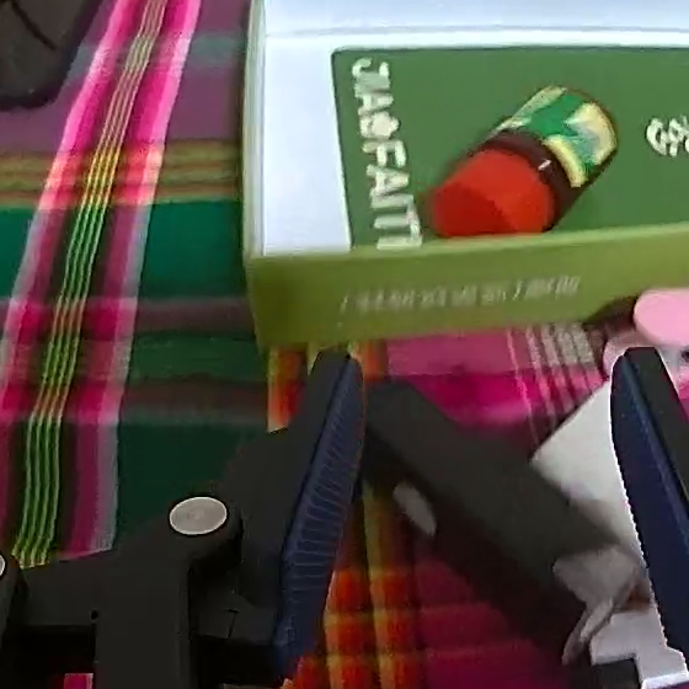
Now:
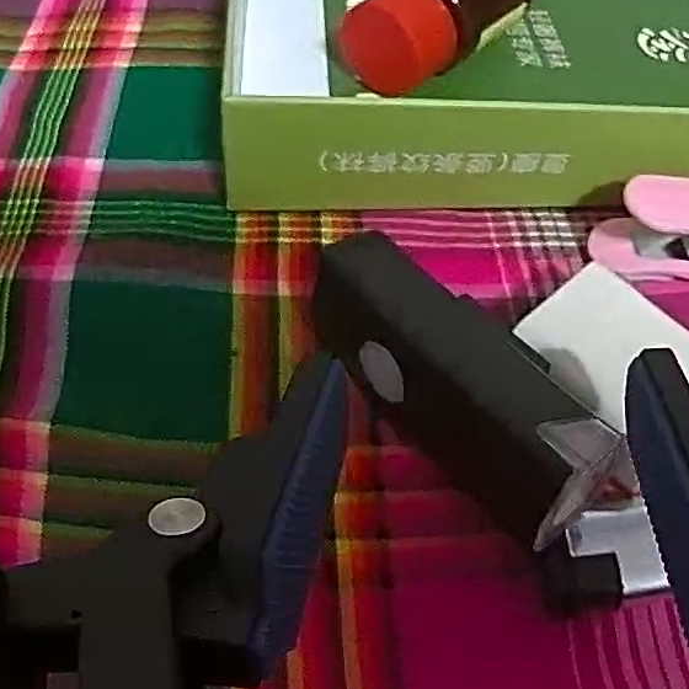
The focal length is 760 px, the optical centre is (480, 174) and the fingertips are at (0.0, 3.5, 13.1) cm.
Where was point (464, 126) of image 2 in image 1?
[478, 254]
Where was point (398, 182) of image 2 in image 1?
[419, 315]
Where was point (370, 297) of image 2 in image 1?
[402, 451]
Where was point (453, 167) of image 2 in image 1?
[470, 299]
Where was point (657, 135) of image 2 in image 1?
[666, 251]
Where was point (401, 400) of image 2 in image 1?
[434, 532]
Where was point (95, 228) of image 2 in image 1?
[134, 370]
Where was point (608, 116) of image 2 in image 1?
[618, 239]
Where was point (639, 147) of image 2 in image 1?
[649, 262]
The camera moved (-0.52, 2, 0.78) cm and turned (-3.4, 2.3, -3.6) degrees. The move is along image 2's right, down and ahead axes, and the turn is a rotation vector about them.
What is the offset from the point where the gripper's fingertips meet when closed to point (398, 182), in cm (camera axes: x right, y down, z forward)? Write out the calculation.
Same point in image 1: (419, 315)
Lens distortion: small
With the camera's turn undone = (419, 315) rotated by (3.4, -2.3, 3.6) degrees = (382, 264)
Parallax in y = 264 - 182 = 82 px
Pixels from centre = 264 - 174 = 90 px
Depth = (focal length * move down - pixels from centre * move ahead) / parallax = (760 * 2 - 90 * 0.78) / 82 = (1520 - 70.2) / 82 = 1449.8 / 82 = 17.7 cm
Right of the camera = (x - centre x) * depth / focal length = (398 - 480) * 17.7 / 760 = -1.9 cm
Down from the camera = (y - centre y) * depth / focal length = (182 - 174) * 17.7 / 760 = 0.2 cm
Offset = (right, down, depth) - fingertips = (-1.9, 0.2, 17.7) - (0.0, 3.5, 13.1) = (-1.9, -3.3, 4.6) cm
Between the fingers? no
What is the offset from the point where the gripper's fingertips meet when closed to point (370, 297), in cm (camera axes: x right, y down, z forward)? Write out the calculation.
Same point in image 1: (402, 451)
Lens distortion: too large to triangulate
Depth ~ 13.4 cm
Right of the camera = (x - centre x) * depth / focal length = (370 - 480) * 13.4 / 760 = -1.9 cm
Down from the camera = (y - centre y) * depth / focal length = (297 - 174) * 13.4 / 760 = 2.2 cm
Offset = (right, down, depth) - fingertips = (-1.9, 2.2, 13.4) - (0.0, 3.5, 13.1) = (-1.9, -1.3, 0.3) cm
Between the fingers? maybe
